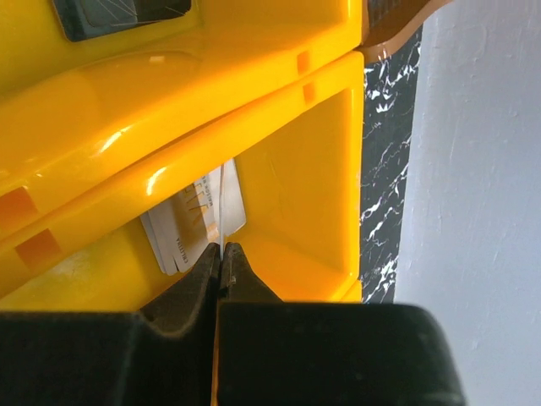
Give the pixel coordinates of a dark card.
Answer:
[119, 13]

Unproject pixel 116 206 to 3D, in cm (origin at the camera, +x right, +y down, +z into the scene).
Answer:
(-3.7, 0.1, 8.6)

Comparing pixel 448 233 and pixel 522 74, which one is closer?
pixel 522 74

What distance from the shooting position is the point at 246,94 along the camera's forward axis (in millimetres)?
104

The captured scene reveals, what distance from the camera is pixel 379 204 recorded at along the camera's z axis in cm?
40.0

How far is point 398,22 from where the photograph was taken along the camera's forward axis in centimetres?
24.0

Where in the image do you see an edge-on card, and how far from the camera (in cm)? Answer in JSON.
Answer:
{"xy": [221, 203], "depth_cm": 20.5}

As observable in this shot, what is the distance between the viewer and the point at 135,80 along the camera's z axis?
107 millimetres

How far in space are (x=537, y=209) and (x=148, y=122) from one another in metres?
0.43

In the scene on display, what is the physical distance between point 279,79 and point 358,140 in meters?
0.06

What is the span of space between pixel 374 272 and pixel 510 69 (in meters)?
0.25

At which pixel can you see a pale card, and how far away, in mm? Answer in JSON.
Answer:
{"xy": [188, 228], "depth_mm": 185}

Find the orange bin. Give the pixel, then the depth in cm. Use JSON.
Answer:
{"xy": [289, 170], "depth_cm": 18.1}

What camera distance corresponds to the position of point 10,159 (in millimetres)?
74

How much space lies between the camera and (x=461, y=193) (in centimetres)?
43.3

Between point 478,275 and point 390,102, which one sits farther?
point 478,275

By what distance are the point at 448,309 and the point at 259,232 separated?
1.346 ft

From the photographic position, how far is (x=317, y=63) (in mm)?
119

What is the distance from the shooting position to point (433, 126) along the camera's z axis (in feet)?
1.37

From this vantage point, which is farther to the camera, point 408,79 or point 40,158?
point 408,79

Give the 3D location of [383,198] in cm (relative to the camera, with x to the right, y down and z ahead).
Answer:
(12.0, -0.5, 40.4)
